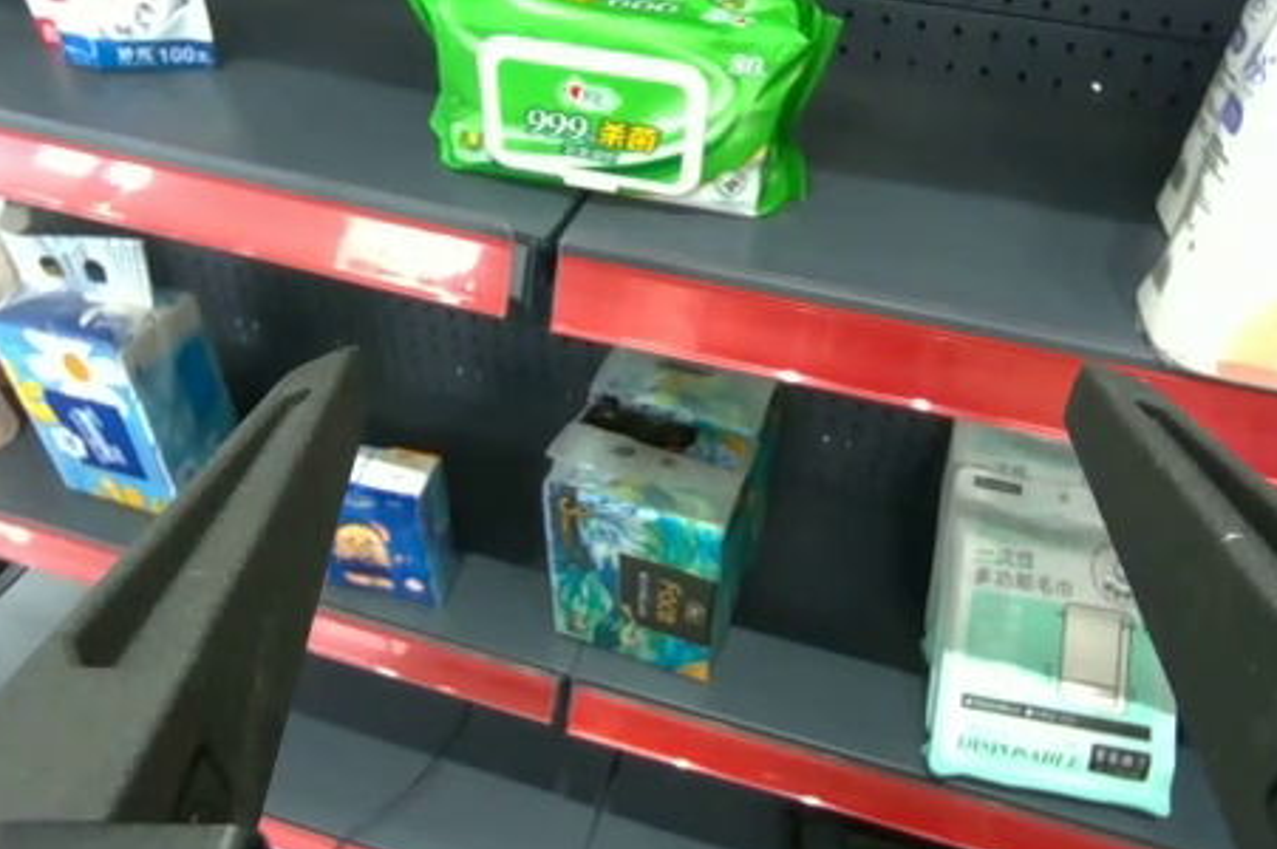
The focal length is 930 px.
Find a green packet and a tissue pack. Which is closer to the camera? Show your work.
Green packet: at (627, 74), depth ≈ 43.8 cm
Tissue pack: at (392, 539), depth ≈ 69.0 cm
Compare the depths: 43.8 < 69.0
Closer to the camera: green packet
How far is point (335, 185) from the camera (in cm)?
47.9
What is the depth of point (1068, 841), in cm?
66.0
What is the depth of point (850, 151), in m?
0.553
